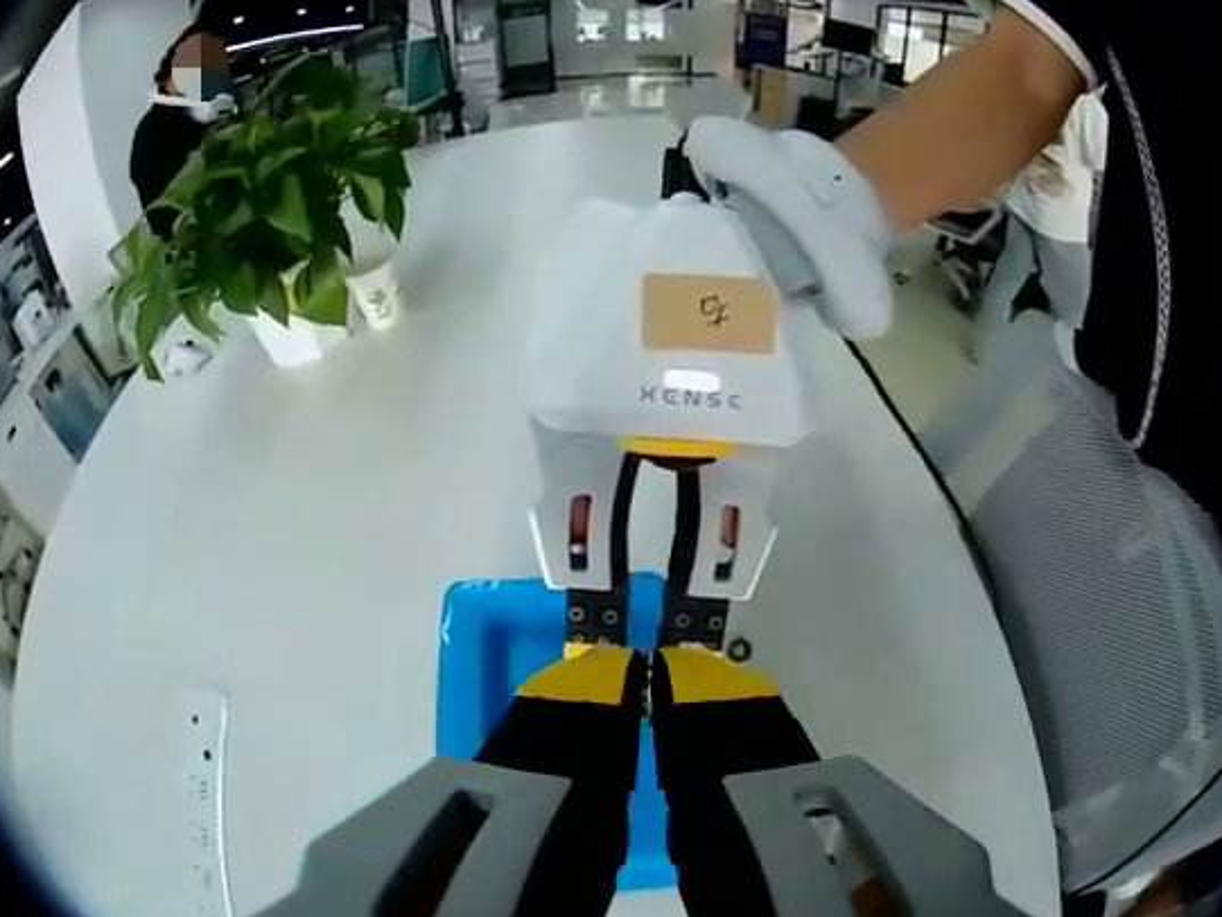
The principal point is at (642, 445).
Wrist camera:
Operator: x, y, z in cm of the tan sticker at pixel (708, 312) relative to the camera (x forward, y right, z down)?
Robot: (8.6, 1.2, -2.2)
